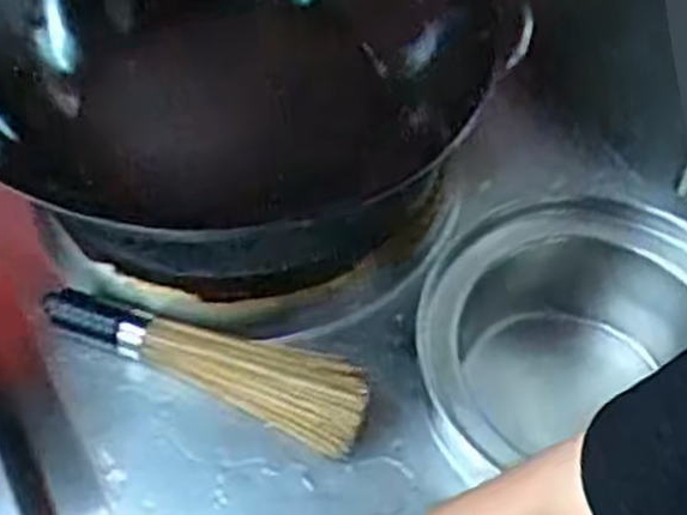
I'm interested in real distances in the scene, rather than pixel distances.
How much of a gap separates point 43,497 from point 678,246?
0.591 metres

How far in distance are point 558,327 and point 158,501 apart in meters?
0.441

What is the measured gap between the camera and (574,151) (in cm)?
94.8

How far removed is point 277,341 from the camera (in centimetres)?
84.6

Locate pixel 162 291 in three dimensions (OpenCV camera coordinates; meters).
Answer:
(-0.164, 0.031, 0.831)

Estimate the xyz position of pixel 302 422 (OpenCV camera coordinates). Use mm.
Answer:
(-35, 140, 784)

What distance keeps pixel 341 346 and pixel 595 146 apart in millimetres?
342

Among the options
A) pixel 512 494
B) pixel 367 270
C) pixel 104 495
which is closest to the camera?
pixel 512 494

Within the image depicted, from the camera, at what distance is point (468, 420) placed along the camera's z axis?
0.838 metres

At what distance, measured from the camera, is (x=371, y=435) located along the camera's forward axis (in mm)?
796

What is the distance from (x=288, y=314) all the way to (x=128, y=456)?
0.189 m

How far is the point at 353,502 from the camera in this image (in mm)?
775

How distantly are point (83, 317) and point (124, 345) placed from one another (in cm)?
4.9

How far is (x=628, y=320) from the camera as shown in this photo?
82.5 cm

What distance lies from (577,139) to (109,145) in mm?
466

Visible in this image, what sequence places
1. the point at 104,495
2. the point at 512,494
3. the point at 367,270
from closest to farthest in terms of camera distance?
the point at 512,494 < the point at 104,495 < the point at 367,270

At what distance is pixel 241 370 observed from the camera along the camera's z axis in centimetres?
79.5

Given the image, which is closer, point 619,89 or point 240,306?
point 240,306

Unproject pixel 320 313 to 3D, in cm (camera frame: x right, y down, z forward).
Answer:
(-2.1, 5.2, 85.8)

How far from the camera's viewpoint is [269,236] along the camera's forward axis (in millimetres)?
781

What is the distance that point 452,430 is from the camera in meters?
0.827

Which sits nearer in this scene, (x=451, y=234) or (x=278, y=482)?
(x=278, y=482)

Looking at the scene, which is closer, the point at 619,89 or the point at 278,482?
the point at 278,482
